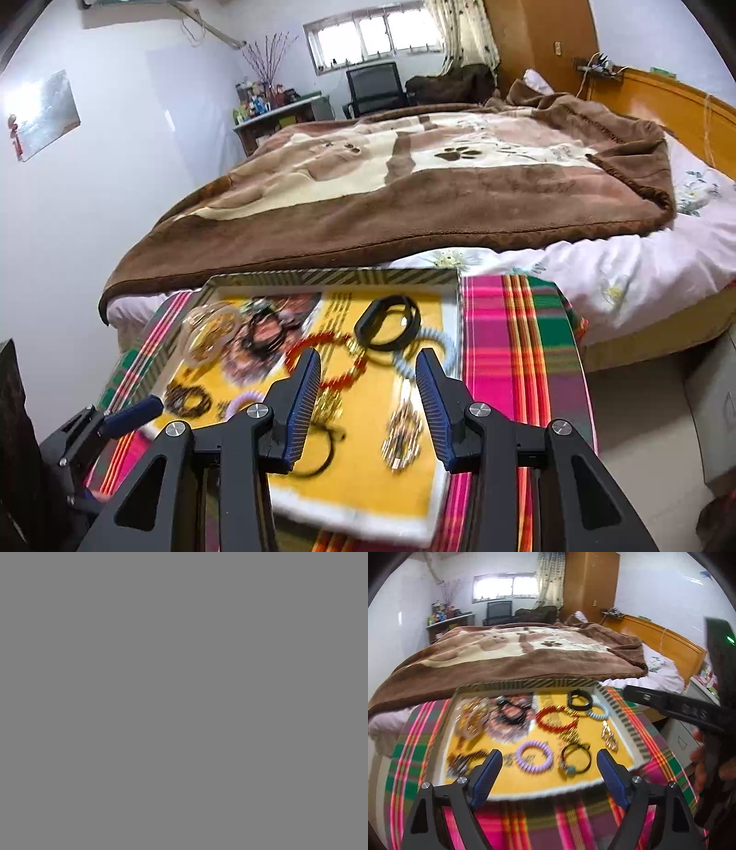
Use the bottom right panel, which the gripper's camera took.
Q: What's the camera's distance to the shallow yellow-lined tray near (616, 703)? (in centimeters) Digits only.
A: 26.4
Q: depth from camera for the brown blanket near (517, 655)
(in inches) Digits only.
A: 23.9
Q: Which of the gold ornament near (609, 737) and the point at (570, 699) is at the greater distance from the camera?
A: point at (570, 699)
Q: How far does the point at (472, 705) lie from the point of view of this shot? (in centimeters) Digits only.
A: 20.7
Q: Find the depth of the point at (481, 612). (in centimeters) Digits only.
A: 171.5
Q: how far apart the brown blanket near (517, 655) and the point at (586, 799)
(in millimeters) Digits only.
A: 624
